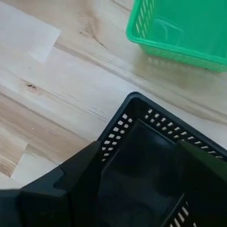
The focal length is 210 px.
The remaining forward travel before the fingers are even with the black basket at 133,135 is 10.1 centimeters.
